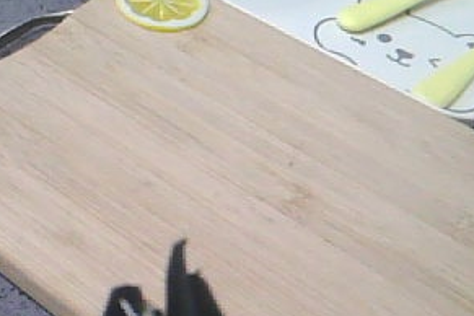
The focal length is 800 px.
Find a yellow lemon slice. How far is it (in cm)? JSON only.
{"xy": [163, 4], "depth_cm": 50.2}
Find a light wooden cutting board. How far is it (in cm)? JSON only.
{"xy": [417, 280], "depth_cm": 36.9}
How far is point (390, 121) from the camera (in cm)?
44.8
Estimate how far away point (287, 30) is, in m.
0.526
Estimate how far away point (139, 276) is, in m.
0.357
